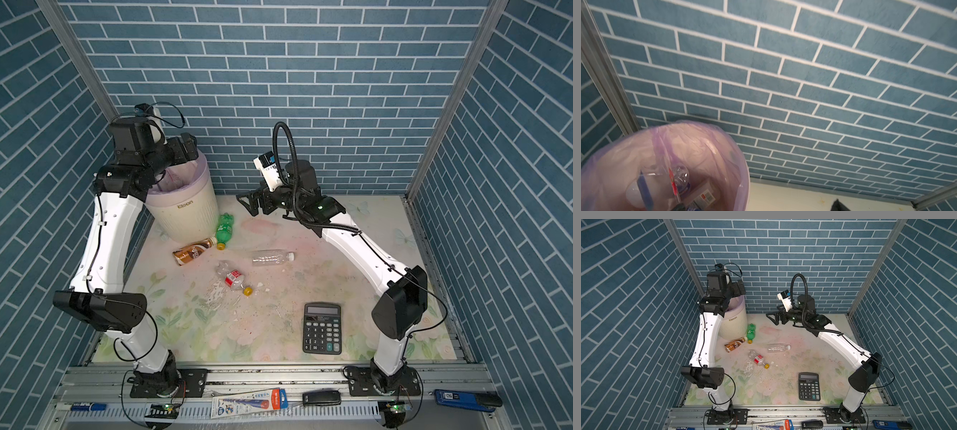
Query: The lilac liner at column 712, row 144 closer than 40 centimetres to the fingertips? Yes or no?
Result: Yes
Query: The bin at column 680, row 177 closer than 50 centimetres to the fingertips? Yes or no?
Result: Yes
